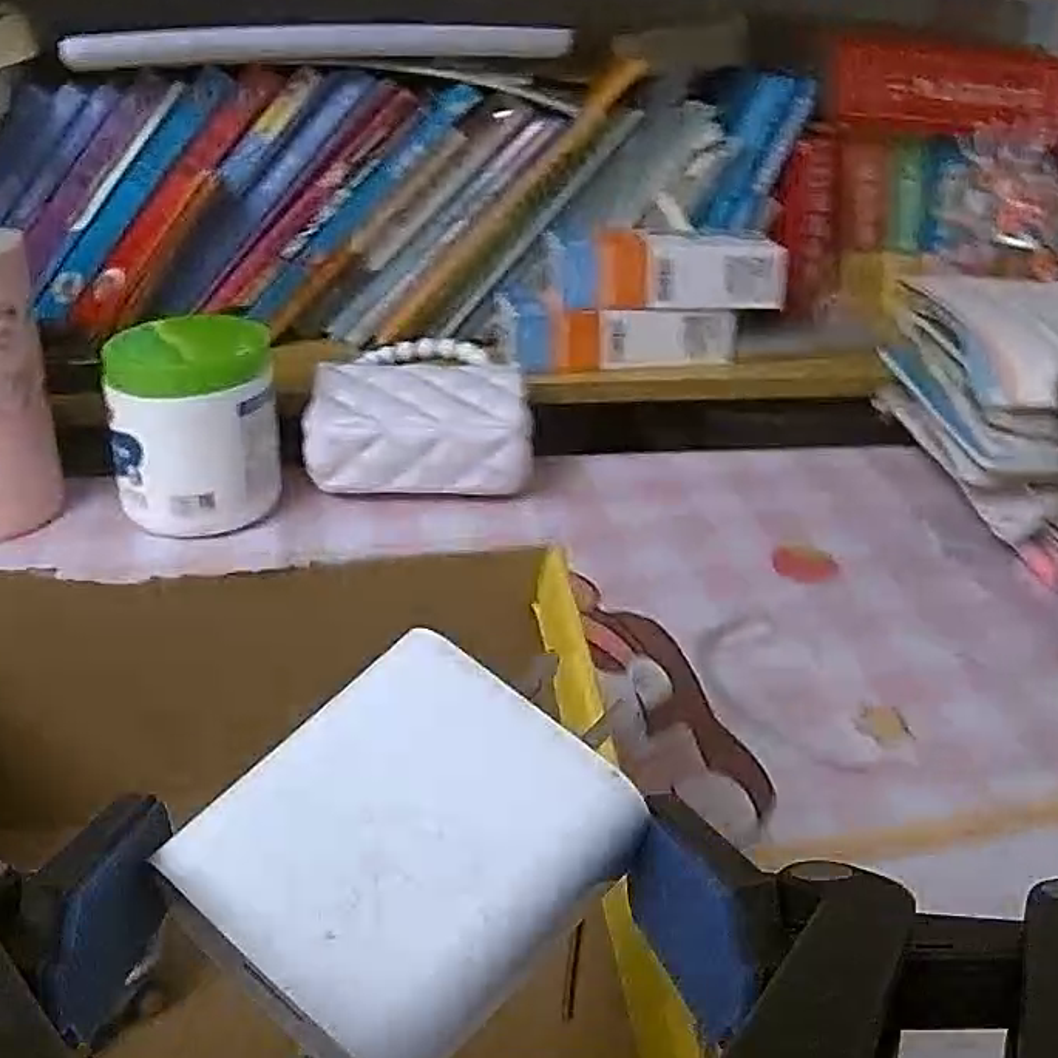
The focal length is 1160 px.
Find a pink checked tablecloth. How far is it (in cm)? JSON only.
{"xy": [868, 538], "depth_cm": 60.5}
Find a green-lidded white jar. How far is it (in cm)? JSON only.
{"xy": [189, 422], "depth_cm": 59.2}
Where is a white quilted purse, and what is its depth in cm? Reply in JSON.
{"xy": [420, 437], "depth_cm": 62.9}
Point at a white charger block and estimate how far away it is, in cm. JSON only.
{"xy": [397, 870], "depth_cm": 12.3}
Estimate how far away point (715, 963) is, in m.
0.102
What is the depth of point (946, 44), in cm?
70.8
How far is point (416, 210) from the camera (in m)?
0.723
